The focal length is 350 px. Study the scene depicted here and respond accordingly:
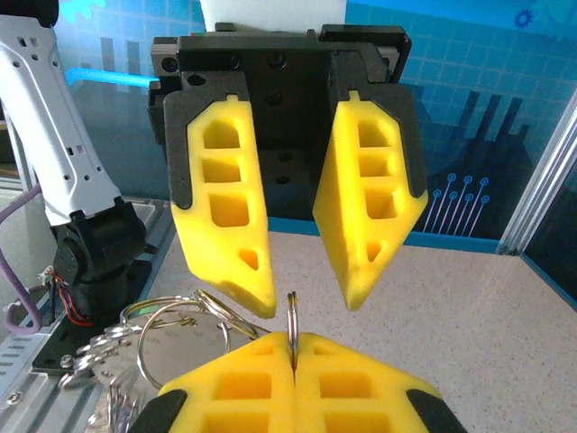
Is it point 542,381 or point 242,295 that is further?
point 542,381

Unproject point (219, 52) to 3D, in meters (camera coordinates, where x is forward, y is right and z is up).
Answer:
(0.116, -0.023, 0.056)

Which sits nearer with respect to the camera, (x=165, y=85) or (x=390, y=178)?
(x=390, y=178)

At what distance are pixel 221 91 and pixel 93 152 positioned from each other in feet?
1.054

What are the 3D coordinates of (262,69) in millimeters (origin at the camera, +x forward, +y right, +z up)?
(123, -9, 52)

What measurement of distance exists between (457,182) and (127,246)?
25.65 inches

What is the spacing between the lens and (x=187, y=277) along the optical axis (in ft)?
1.769

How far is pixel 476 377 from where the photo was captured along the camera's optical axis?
0.448 meters

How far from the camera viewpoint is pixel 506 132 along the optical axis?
2.283ft

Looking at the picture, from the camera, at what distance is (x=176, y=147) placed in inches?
4.02

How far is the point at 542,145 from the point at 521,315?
14.26 inches

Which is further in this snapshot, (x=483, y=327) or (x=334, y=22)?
(x=483, y=327)

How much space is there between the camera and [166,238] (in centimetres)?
62.0

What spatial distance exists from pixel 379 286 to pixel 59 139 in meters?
0.486

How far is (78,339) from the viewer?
40.5cm

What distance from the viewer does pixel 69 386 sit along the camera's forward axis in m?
0.363

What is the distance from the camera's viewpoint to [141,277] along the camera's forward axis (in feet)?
1.692

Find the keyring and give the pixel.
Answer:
[292,311]
